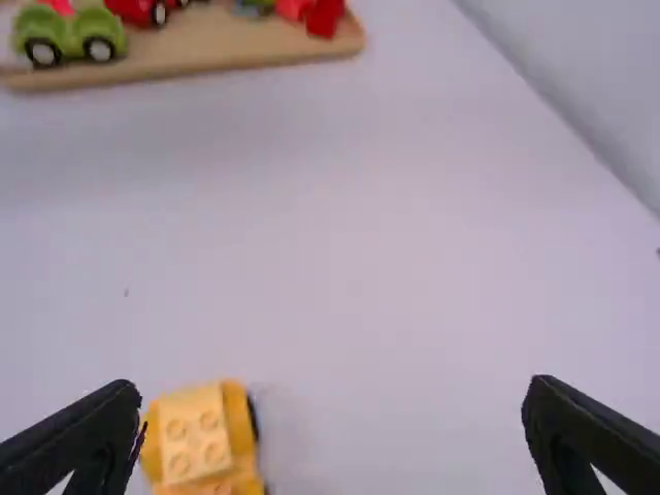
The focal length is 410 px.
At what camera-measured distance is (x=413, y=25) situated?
51.0 centimetres

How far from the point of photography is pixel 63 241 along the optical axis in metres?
0.292

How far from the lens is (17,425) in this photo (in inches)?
8.90

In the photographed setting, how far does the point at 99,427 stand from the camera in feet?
0.259

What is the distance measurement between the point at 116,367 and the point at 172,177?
159mm

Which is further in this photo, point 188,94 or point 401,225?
point 188,94

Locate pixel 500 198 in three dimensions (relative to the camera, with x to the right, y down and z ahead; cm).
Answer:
(15.2, -4.8, 36.1)

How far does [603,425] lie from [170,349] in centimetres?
24.4

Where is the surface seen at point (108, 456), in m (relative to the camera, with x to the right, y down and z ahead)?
(-0.046, 0.042, 0.083)

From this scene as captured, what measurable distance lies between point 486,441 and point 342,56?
406mm

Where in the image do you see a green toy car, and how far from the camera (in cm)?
(70, 35), 38.2 cm

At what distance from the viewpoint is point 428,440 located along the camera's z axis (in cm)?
24.4

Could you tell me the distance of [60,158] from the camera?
1.095 feet

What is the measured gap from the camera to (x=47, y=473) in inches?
2.59

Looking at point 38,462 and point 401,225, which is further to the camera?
point 401,225

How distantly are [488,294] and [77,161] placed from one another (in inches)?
13.70

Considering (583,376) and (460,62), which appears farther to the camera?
(460,62)

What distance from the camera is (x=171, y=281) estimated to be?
11.17 inches
